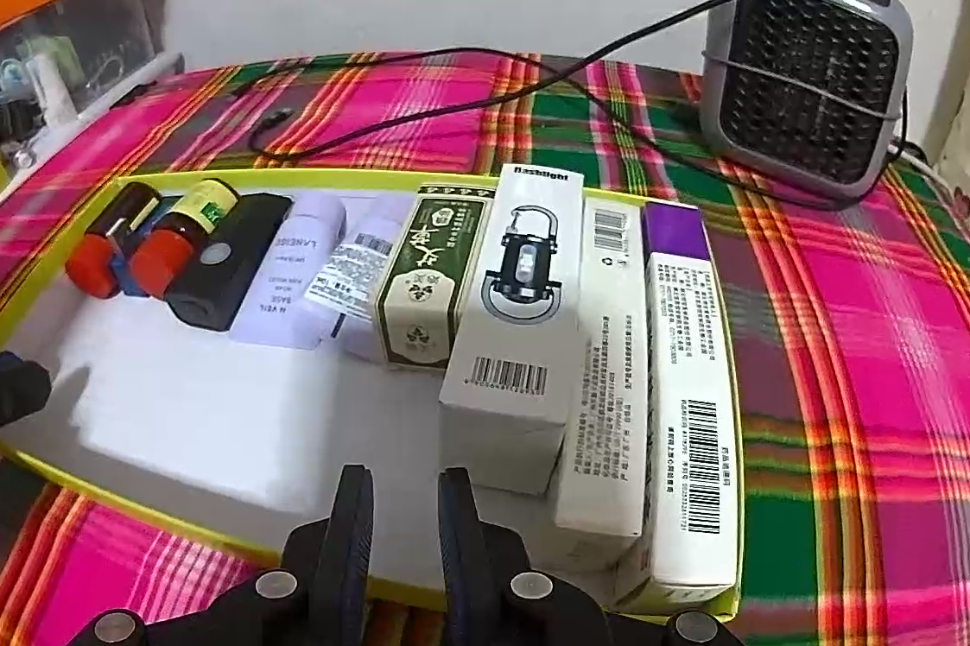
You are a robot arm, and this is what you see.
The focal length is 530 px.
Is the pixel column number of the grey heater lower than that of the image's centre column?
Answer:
No.
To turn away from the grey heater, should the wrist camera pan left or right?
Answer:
Left.
